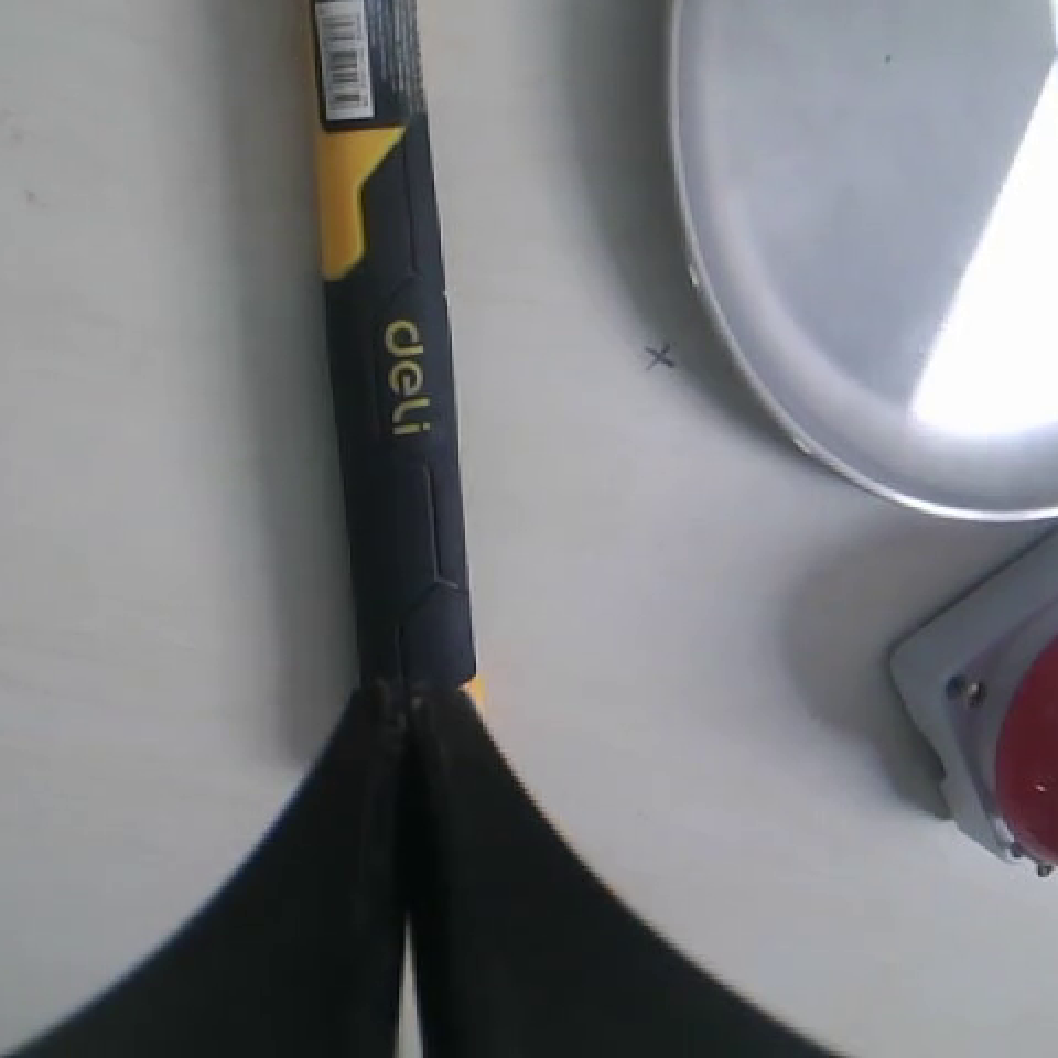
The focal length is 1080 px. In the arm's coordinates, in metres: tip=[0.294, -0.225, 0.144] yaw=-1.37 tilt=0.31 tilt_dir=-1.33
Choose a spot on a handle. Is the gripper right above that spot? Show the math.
Handle: at (395, 397)
Going straight down, the gripper lands at: (212, 400)
Gap right in the image ~ 0.039 m
Gap up in the image ~ 0.004 m
Image right, in the arm's axes = (cos(yaw), sin(yaw)) = (cos(-1.37), sin(-1.37)) = (0.199, -0.980)
Image up, in the arm's axes = (-sin(yaw), cos(yaw)) = (0.980, 0.199)
Move = gap right * image right + gap up * image up = 0.039 * (0.199, -0.980) + 0.004 * (0.980, 0.199) = (0.012, -0.037) m
Goal = tip + move = (0.294, -0.225) + (0.012, -0.037) = (0.306, -0.262) m
Length of the move = sqrt(0.012**2 + (-0.037)**2) = 0.039 m
Lined up (within 0.02 m)? 0.039 >= 0.02, so no
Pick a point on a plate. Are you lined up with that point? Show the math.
Plate: at (891, 241)
Going straight down, the gripper lands at: (212, 400)
Gap right in the image ~ 0.188 m
Gap up in the image ~ 0.030 m
Image right, in the arm's axes = (cos(yaw), sin(yaw)) = (cos(-1.37), sin(-1.37)) = (0.199, -0.980)
Image up, in the arm's axes = (-sin(yaw), cos(yaw)) = (0.980, 0.199)
Move = gap right * image right + gap up * image up = 0.188 * (0.199, -0.980) + 0.030 * (0.980, 0.199) = (0.067, -0.178) m
Goal = tip + move = (0.294, -0.225) + (0.067, -0.178) = (0.361, -0.403) m
Length of the move = sqrt(0.067**2 + (-0.178)**2) = 0.190 m
Lined up (within 0.02 m)? 0.190 >= 0.02, so no
